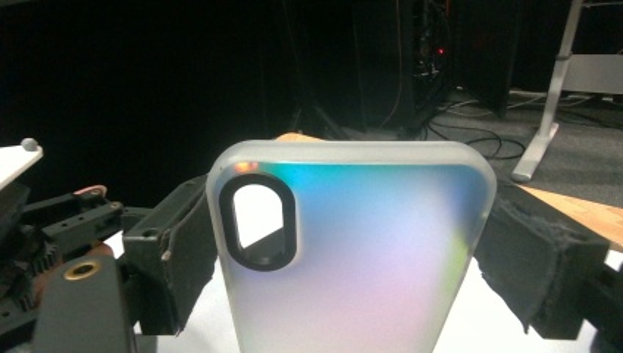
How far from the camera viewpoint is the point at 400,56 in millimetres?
1392

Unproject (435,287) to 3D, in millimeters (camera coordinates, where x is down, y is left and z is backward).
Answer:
(29, -33, -84)

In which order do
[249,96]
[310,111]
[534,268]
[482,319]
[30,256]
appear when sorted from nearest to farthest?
[534,268] < [30,256] < [482,319] < [249,96] < [310,111]

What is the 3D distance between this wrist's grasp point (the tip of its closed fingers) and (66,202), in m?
0.206

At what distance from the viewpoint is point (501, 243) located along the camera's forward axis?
7.9cm

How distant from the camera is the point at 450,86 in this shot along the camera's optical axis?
203.0 centimetres

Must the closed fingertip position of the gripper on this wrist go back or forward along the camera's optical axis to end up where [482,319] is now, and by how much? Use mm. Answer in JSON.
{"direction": "forward", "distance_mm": 173}

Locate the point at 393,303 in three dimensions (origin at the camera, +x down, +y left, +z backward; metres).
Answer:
(0.035, -0.022, -0.086)

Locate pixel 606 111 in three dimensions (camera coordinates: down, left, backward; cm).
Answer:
(-33.0, -151.1, -162.3)

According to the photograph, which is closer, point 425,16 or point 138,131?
point 138,131

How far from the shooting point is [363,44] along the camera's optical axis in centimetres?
143.3

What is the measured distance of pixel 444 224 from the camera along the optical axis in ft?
0.243

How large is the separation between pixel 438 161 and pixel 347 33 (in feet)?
4.732

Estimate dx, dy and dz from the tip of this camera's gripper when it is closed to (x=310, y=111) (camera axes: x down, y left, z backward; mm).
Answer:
(-337, 9, -1524)

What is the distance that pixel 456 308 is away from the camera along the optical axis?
0.980 ft

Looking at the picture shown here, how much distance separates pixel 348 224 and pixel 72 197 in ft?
0.756

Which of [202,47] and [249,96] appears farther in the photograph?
[249,96]

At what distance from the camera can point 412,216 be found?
0.241 ft

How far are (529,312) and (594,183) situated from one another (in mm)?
1608

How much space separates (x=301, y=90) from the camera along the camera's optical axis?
1567 mm

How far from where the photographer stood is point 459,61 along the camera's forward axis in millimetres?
1904

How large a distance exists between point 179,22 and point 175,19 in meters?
0.019

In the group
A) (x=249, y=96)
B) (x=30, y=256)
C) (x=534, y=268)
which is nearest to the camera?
(x=534, y=268)

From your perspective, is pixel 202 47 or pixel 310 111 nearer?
pixel 202 47

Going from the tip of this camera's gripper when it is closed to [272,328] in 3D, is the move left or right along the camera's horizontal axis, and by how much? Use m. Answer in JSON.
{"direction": "left", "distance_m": 0.020}

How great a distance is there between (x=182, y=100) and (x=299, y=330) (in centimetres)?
120.6

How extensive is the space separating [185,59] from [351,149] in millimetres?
1217
